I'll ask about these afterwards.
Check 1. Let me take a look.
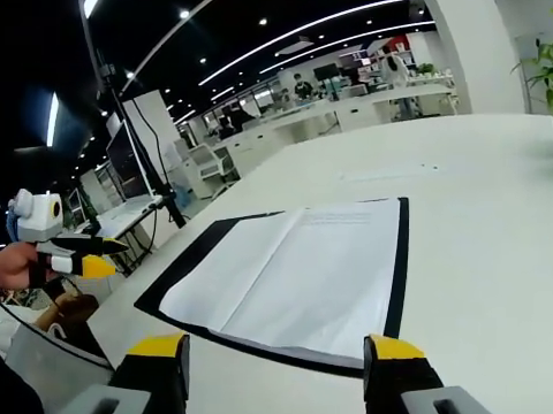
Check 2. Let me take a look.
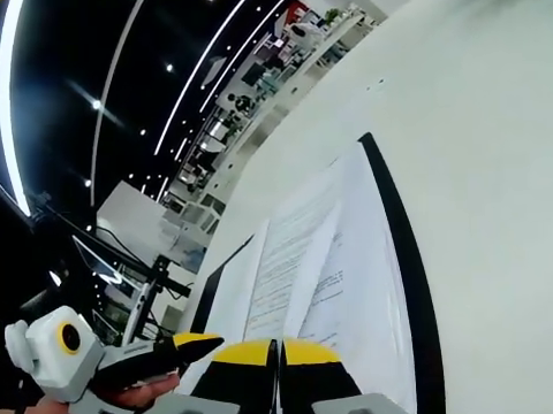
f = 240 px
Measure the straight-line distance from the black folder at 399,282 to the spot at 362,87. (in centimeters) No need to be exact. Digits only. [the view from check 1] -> 423
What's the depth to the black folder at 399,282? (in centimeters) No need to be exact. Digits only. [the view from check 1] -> 24
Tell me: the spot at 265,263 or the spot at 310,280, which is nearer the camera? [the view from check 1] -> spot at 310,280
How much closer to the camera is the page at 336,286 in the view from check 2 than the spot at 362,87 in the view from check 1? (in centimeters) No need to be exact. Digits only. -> 346
